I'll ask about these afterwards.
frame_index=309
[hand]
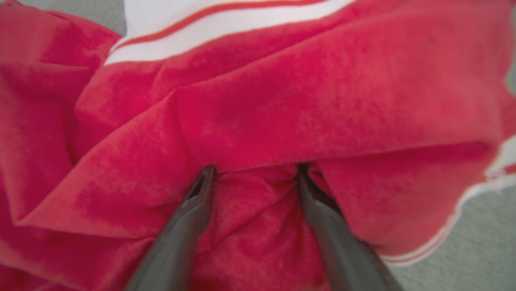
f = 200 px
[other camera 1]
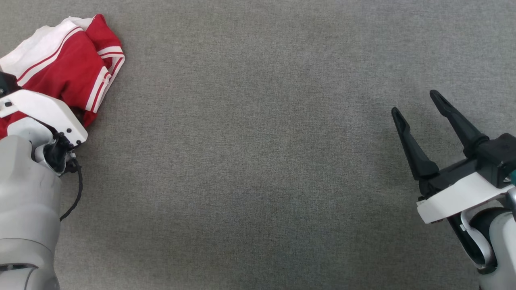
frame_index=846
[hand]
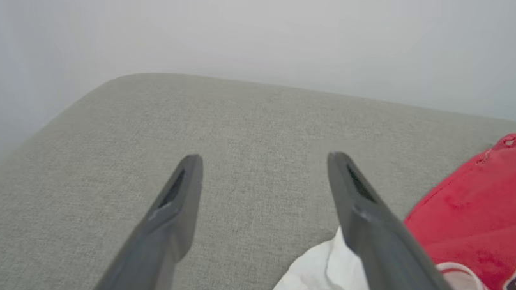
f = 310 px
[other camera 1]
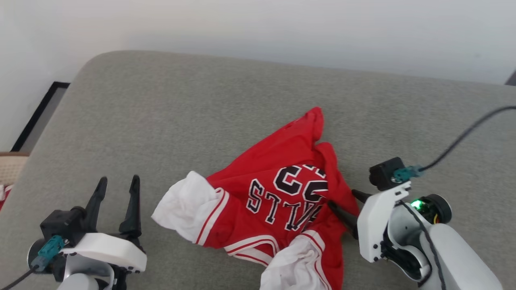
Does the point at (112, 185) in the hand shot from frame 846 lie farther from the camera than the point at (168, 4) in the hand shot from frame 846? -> nope
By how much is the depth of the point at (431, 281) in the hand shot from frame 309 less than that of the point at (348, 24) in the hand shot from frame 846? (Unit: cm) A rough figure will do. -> 49 cm
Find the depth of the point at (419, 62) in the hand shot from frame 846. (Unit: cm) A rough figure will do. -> 59 cm
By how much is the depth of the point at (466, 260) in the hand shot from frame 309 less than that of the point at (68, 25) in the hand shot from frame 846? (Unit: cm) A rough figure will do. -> 59 cm
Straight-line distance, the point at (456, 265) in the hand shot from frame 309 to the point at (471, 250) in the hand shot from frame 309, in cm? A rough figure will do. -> 1 cm
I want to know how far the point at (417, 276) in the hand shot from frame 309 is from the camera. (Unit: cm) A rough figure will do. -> 8 cm
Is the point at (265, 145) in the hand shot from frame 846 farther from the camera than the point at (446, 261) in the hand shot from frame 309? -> yep
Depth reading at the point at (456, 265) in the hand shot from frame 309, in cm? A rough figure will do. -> 9 cm
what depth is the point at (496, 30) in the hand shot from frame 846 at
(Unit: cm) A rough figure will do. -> 54 cm
